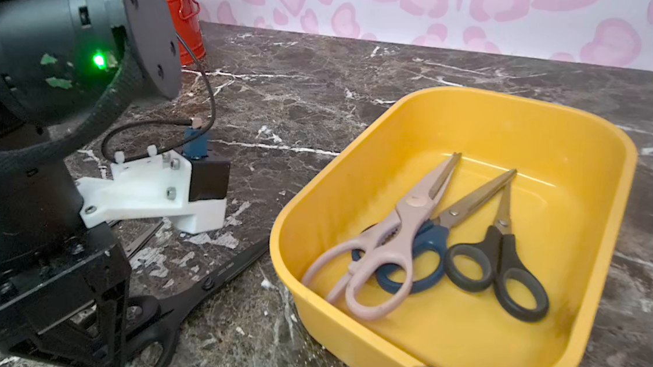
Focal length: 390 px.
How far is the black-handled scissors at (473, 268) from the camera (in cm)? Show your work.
True span ≈ 5.0 cm
Opposite edges: (448, 277), (517, 254)
Span in pixels = sqrt((517 - 448)^2 + (277 - 254)^2) = 73 px
Distance = focal length * true span / span in pixels = 390 * 5.0 / 73 = 26.7 cm
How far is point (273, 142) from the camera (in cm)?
44.2
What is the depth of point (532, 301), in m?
0.250
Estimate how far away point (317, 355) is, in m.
0.246
